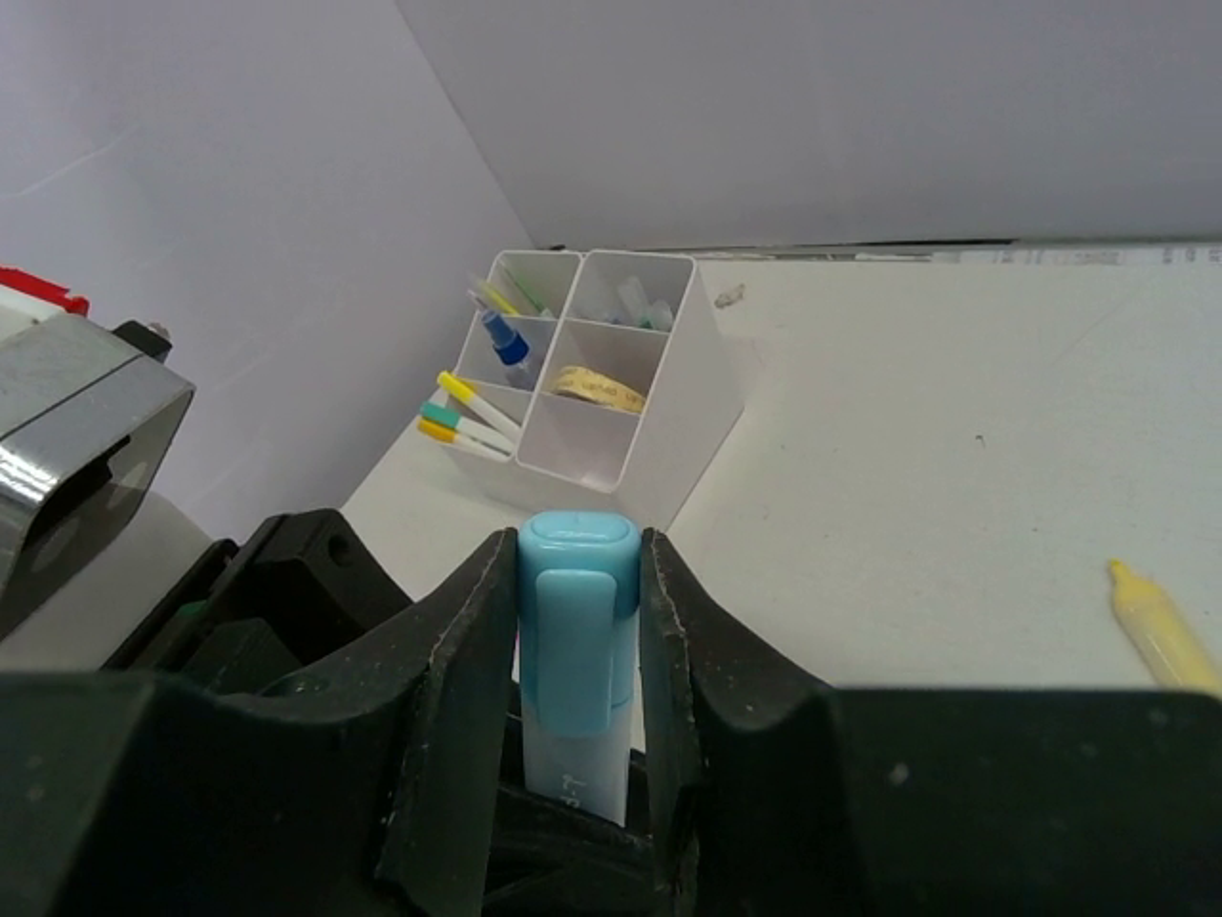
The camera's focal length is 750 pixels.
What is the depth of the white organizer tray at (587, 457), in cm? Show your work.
Physical size ≈ 21.9 cm
Edge pixels: (459, 362), (741, 401)
Size in the image = sqrt((741 - 459)^2 + (401 - 362)^2) = 285 px
Depth = focal length * physical size / size in the image = 750 * 21.9 / 285 = 57.6 cm
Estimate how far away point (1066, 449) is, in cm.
43.5
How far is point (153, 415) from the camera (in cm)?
12.0
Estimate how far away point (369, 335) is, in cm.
74.0
